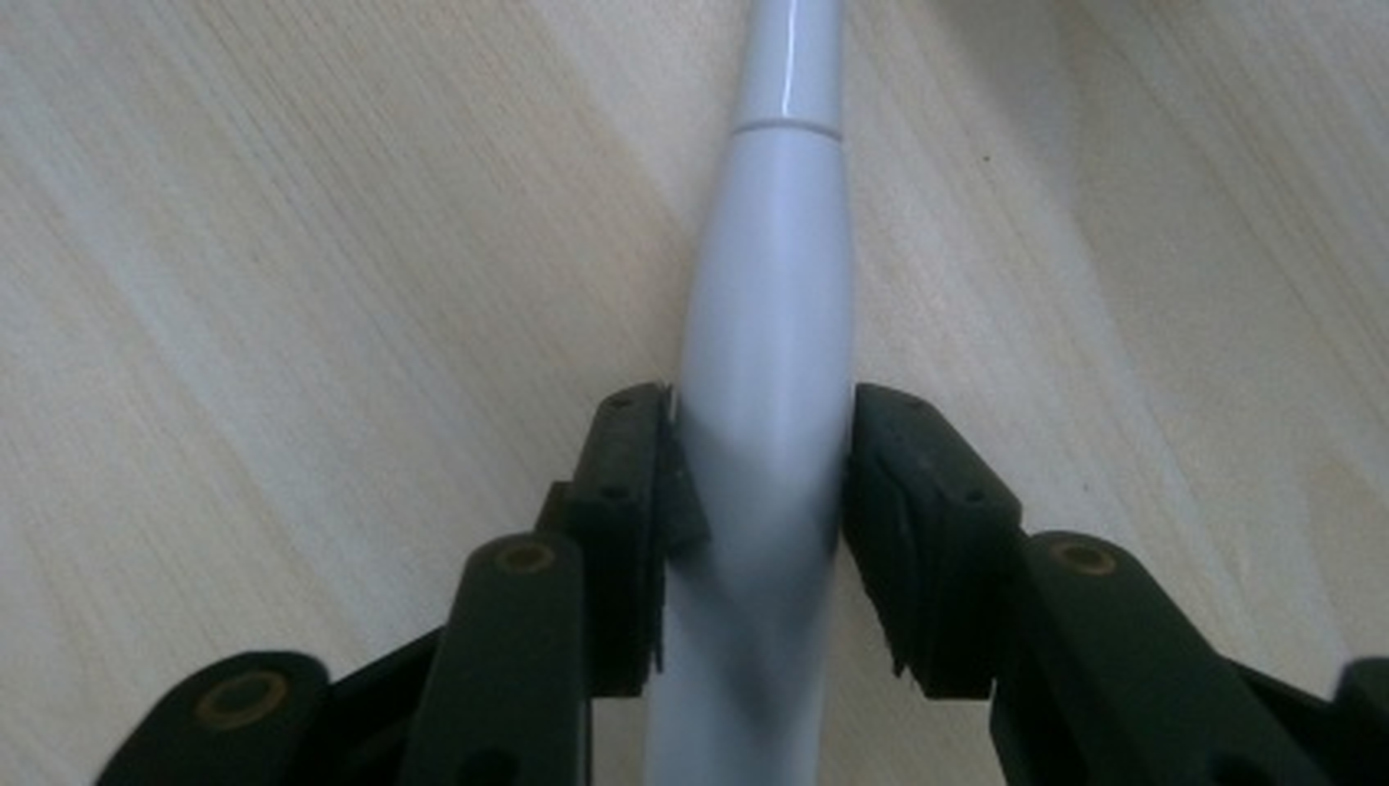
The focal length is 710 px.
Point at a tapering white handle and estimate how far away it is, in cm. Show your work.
Pixel: (771, 280)
Edges: (679, 386), (848, 402)
Size in pixels = √((848 - 679)² + (402 - 386)²) = 170 px
Physical size ≈ 2.1 cm
Distance = focal length · physical size / size in pixels = 710 · 2.1 / 170 = 8.8 cm
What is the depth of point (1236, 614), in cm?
11.9
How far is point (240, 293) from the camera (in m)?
0.116
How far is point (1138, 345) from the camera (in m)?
0.116
